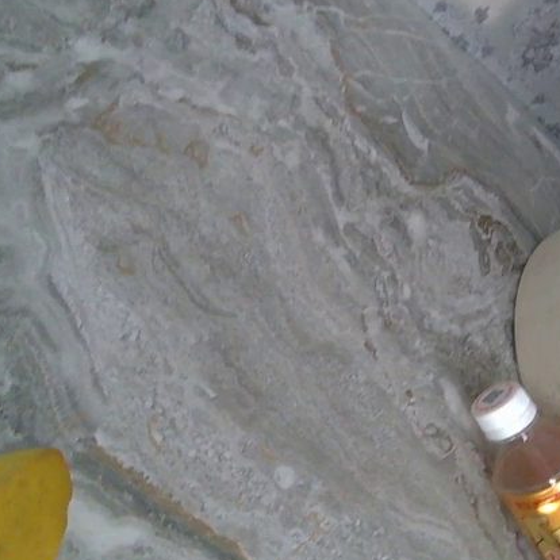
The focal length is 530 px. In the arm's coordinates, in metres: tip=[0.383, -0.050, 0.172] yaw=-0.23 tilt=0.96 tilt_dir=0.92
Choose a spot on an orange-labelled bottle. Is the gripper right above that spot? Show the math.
Orange-labelled bottle: pixel (548, 472)
Spot straight below the gripper: (144, 487)
Gap right in the picture ≈ 0.183 m
Gap up in the picture ≈ 0.008 m
Picture right, in the arm's axes = (cos(yaw), sin(yaw)) = (cos(-0.23), sin(-0.23)) = (0.974, -0.228)
Picture up, in the arm's axes = (-sin(yaw), cos(yaw)) = (0.228, 0.974)
Move = gap right × picture right + gap up × picture up = 0.183 × (0.974, -0.228) + 0.008 × (0.228, 0.974) = (0.180, -0.034) m
Goal = tip + move = (0.383, -0.050) + (0.180, -0.034) = (0.563, -0.084) m
Distance to move = √(0.180² + (-0.034)²) = 0.183 m
Lined up (within 0.02 m)? 0.183 ≥ 0.02, so no
